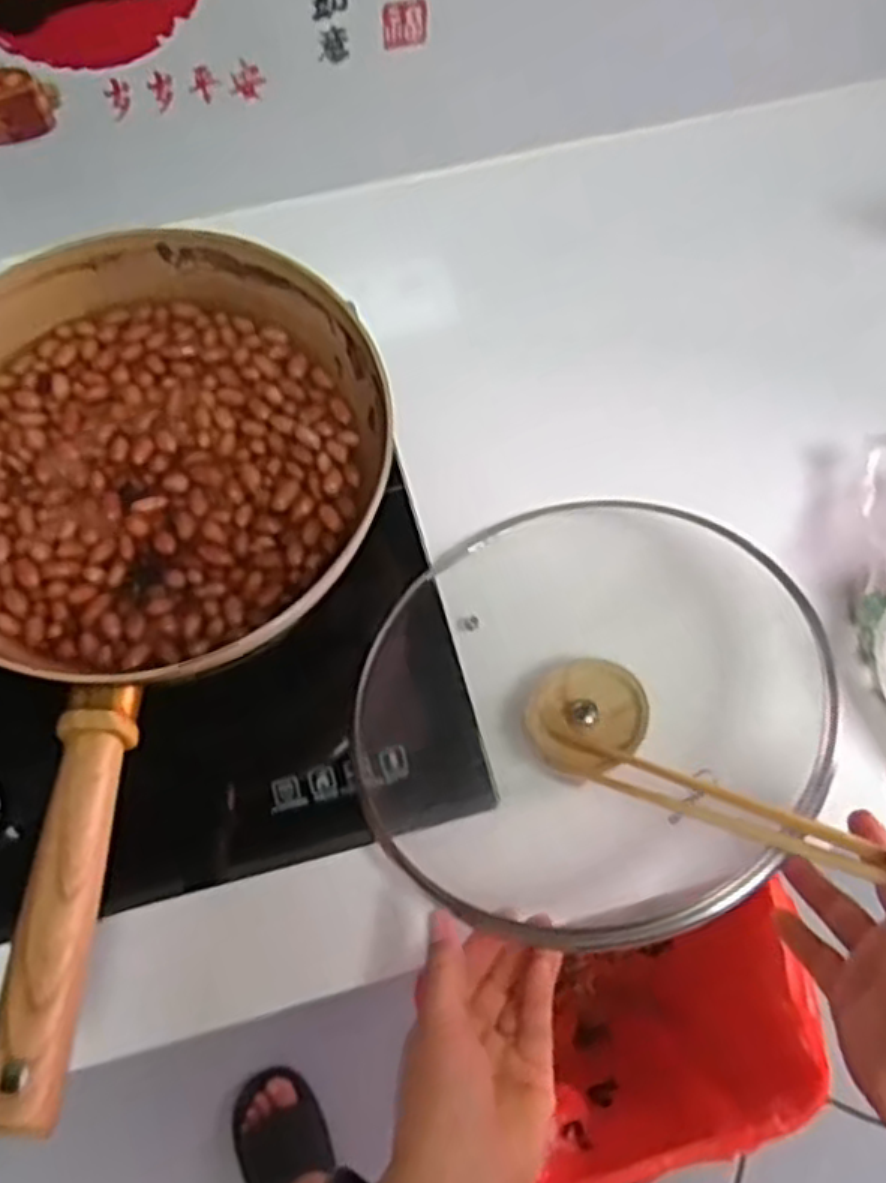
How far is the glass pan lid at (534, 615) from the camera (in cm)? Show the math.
Opposite edges: (350, 729), (838, 729)
Real size ≈ 30.2 cm
Size in the image = 838 - 350 = 488 px
Focal length ≈ 950 px
Distance from the camera = focal length · real size / size in the image = 950 · 30.2 / 488 = 58.8 cm
